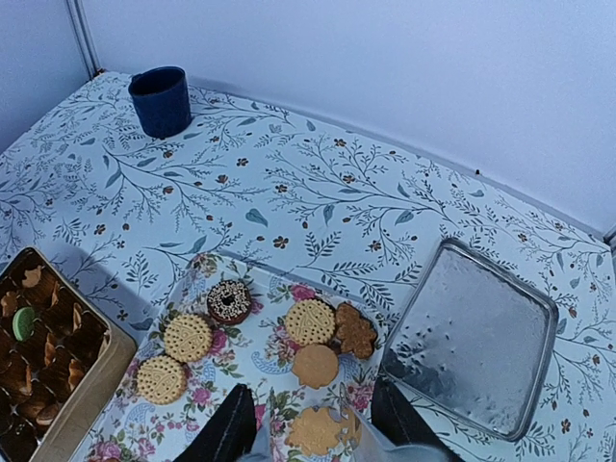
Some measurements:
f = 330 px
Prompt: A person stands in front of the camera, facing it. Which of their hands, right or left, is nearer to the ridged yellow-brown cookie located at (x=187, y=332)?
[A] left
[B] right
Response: [B]

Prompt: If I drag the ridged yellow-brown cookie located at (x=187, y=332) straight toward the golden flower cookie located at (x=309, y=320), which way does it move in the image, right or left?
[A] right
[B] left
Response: [A]

